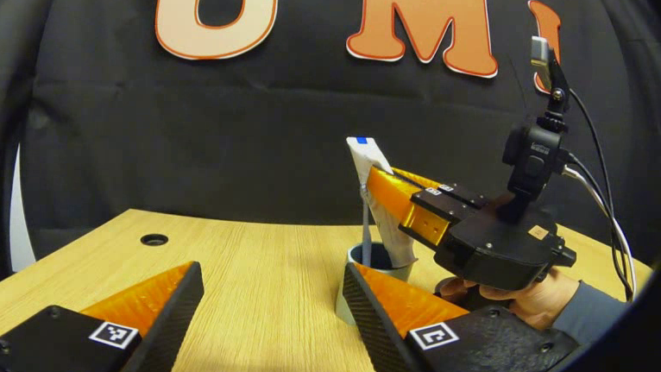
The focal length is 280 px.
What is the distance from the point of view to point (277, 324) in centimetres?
31.1

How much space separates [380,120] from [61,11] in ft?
2.619

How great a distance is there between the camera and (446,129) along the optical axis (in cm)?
57.4

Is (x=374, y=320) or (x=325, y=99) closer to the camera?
(x=374, y=320)

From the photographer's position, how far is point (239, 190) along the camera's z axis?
1.866ft

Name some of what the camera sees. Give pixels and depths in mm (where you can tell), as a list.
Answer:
- pale cup (382,256)
- toothbrush (365,224)
- wooden desk (257,263): 452 mm
- white toothpaste tube (371,158)

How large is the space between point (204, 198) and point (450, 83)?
0.622m

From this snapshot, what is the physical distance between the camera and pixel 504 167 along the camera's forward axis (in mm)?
642

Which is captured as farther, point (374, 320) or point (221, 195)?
point (221, 195)

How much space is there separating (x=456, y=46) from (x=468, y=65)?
0.188 feet

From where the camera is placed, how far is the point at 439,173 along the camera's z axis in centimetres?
61.2

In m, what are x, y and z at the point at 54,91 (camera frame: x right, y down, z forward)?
(-0.588, -0.211, 0.335)

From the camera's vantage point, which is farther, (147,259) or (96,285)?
(147,259)

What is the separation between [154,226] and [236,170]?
0.238m

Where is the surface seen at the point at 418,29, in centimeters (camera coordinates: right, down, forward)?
(20.7, -35.6, 47.4)

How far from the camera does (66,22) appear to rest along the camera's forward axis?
28.4 centimetres

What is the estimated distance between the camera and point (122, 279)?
319 mm

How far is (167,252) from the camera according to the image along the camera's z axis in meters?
0.429
